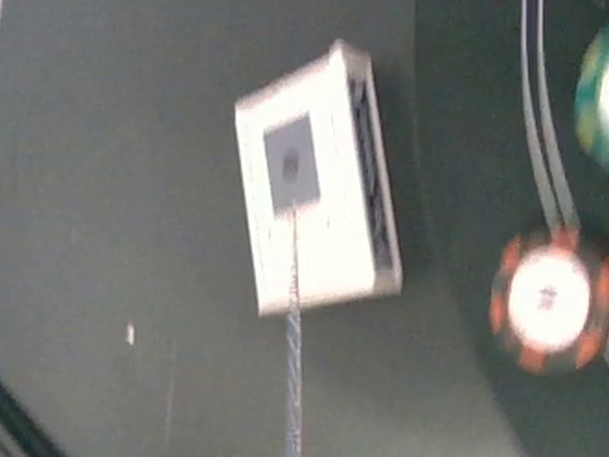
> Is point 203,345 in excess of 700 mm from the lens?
No.
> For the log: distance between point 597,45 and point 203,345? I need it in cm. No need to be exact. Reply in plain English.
The actual distance between point 597,45 and point 203,345 is close to 24 cm.
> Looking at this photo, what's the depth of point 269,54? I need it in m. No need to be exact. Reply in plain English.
The distance between the lens and point 269,54 is 0.34 m.
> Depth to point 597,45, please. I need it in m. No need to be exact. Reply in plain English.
The camera is separated from point 597,45 by 0.21 m.
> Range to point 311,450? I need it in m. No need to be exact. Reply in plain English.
Point 311,450 sits 0.31 m from the camera.
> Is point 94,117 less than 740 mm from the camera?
Yes.
